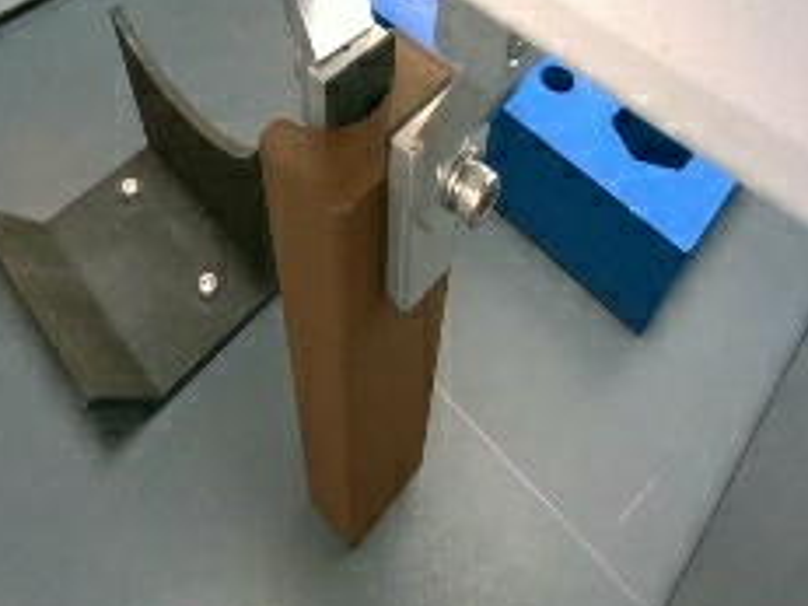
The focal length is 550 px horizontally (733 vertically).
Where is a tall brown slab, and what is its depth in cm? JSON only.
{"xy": [362, 366], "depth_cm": 16.5}
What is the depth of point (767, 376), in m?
0.276
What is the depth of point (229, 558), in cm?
23.5
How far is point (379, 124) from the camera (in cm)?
13.6
